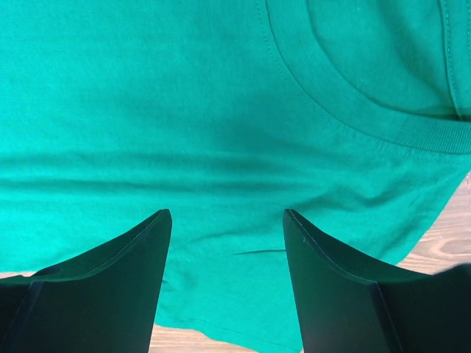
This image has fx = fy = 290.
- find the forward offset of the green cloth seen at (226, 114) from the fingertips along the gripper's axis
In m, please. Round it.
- Approx. 0.06 metres
